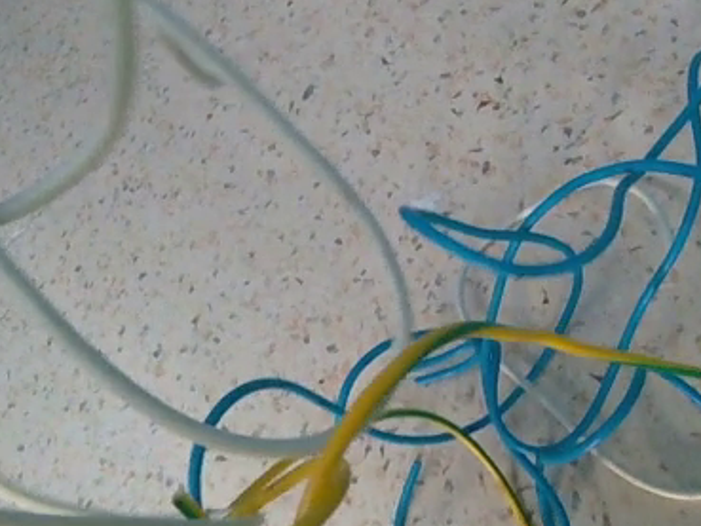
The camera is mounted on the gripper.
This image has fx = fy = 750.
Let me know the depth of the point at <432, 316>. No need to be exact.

Close to 17 centimeters.

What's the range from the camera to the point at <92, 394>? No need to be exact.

Roughly 23 centimeters.

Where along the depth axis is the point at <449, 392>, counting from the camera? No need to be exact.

It's about 16 centimeters away.

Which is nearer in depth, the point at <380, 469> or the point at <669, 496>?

Pretty sure it's the point at <669, 496>.

